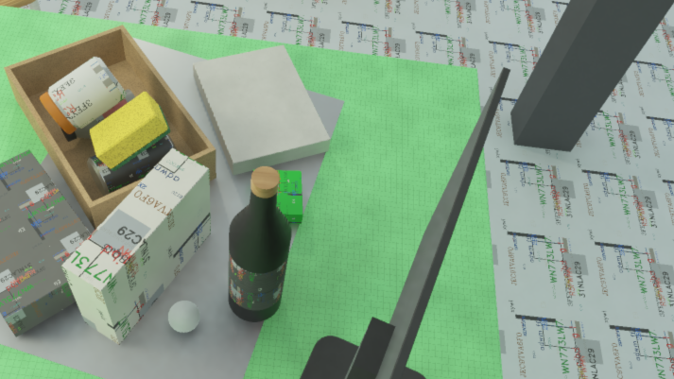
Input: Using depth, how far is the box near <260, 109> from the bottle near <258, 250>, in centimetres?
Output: 39.2cm
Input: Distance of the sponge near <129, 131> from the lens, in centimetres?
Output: 96.9cm
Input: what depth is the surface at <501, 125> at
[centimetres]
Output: 252.1cm
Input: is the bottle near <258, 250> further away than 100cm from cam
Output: No
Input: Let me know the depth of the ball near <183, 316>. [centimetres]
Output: 91.4cm
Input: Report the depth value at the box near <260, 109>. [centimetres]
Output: 114.1cm
